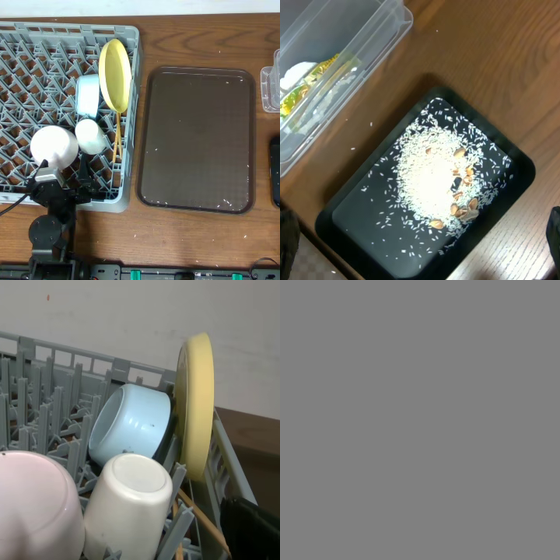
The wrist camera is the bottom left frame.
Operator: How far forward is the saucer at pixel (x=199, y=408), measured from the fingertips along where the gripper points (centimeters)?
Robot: 15.0 cm
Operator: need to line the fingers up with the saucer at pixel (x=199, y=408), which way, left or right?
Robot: Right
